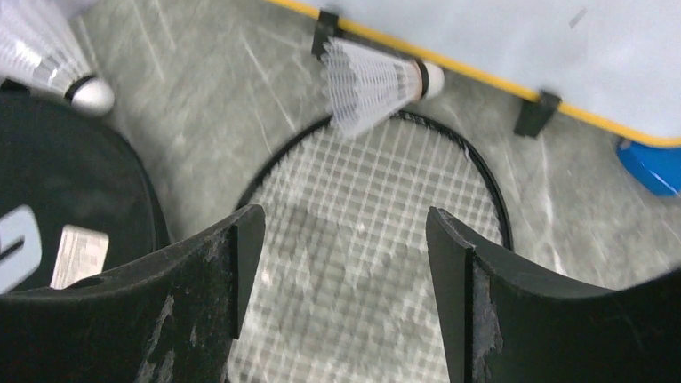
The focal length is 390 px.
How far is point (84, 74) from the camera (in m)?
0.273
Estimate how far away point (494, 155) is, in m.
0.272
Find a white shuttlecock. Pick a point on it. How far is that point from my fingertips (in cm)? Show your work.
Where the fingertips would meet: at (344, 216), depth ≈ 14.9 cm
White shuttlecock: at (27, 43), depth ≈ 26.3 cm
Forward = object depth - fingertip depth = 26.3 - 14.9 = 11.4 cm
Right of the fingertips ≈ -22.4 cm
Down from the fingertips ≈ -10.5 cm
Total distance = sqrt(forward^2 + right^2 + down^2) = sqrt(11.4^2 + (-22.4)^2 + (-10.5)^2) = 27.2 cm
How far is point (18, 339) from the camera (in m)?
0.047
